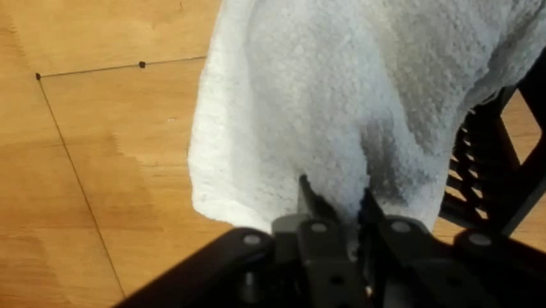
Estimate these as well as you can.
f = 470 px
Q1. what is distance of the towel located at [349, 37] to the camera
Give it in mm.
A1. 129 mm.

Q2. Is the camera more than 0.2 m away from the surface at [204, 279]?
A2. No

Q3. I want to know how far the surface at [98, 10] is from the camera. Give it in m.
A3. Around 0.343 m.

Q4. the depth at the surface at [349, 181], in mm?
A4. 136 mm.

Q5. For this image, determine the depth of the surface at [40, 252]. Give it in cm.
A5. 48.7 cm from the camera.

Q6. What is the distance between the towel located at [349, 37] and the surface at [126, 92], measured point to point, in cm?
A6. I get 27.7 cm.

